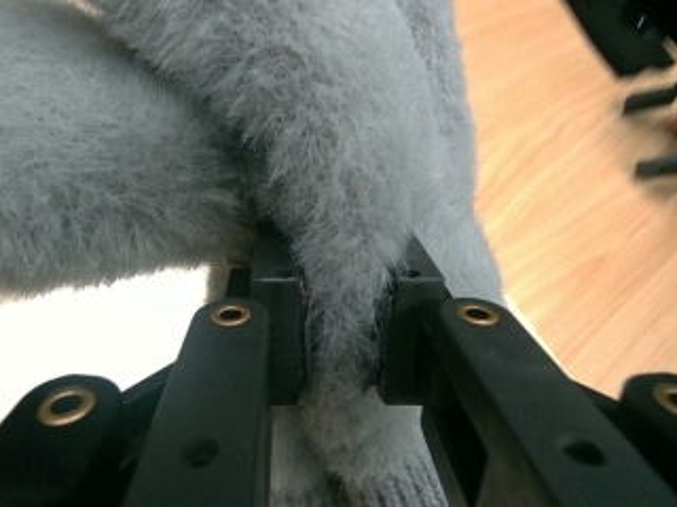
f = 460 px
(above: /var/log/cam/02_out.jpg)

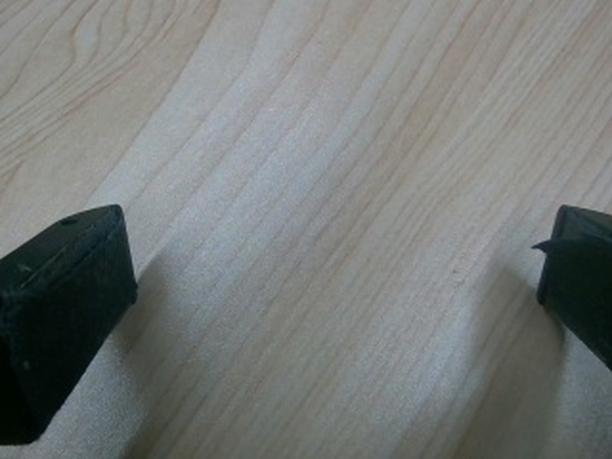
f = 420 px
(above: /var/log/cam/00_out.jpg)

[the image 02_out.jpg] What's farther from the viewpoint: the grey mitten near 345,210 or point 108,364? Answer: point 108,364
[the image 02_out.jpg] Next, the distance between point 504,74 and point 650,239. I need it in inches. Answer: 8.1 inches
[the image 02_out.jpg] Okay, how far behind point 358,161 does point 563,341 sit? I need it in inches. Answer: 11.0 inches
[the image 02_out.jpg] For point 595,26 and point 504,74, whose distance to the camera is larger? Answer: point 595,26
